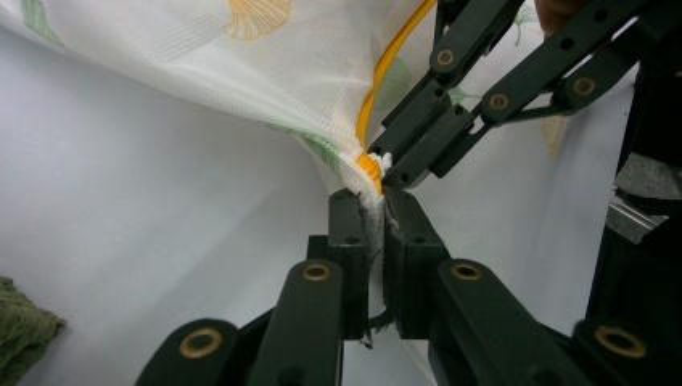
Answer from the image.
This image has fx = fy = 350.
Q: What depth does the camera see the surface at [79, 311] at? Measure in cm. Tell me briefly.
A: The surface at [79, 311] appears at a camera distance of 12.4 centimetres.
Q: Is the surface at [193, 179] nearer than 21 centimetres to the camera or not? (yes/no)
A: yes
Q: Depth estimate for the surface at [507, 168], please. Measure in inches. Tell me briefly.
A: The z-distance from the camera to the surface at [507, 168] is 8.1 inches.
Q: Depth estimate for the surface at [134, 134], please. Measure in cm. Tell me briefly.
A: From the viewpoint of this photo, the surface at [134, 134] is 16.5 centimetres away.
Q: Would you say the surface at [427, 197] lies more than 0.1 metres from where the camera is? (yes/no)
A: yes
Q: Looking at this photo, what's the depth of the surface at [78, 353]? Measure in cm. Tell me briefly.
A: The depth of the surface at [78, 353] is 11.8 centimetres.
